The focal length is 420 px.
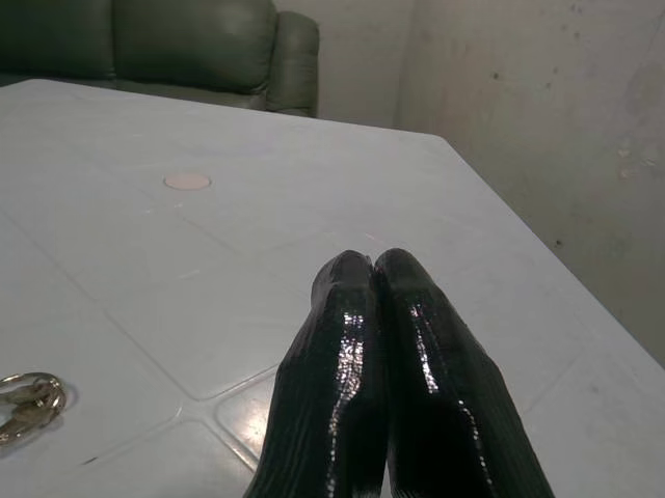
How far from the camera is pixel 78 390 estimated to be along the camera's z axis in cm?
20.4

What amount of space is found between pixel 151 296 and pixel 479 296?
0.241 metres

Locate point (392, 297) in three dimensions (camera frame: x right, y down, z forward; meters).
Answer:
(0.011, 0.010, 0.076)

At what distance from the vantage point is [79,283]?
278 mm

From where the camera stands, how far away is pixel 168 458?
7.13 inches

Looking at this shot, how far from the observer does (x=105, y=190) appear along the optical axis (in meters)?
0.413

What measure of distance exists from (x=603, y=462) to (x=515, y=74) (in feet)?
2.531

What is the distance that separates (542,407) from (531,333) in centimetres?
6.9

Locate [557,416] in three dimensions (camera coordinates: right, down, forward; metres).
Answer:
(0.124, 0.095, 0.229)

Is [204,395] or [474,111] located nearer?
[204,395]

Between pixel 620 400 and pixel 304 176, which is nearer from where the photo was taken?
pixel 620 400

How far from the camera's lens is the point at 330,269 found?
92 millimetres

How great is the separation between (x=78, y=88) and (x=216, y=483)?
0.980 m

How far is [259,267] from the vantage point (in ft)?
1.064

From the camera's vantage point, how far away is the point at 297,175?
1.695 feet

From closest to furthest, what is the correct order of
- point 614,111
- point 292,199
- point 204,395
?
1. point 204,395
2. point 292,199
3. point 614,111

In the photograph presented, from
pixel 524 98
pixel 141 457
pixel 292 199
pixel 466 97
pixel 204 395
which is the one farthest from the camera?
pixel 466 97

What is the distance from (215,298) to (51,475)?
0.433 feet

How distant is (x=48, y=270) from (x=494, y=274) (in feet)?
1.125

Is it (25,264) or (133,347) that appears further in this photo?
(25,264)

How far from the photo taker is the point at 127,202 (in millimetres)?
394

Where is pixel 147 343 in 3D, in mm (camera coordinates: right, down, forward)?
(-106, 57, 238)

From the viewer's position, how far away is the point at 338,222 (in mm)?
411
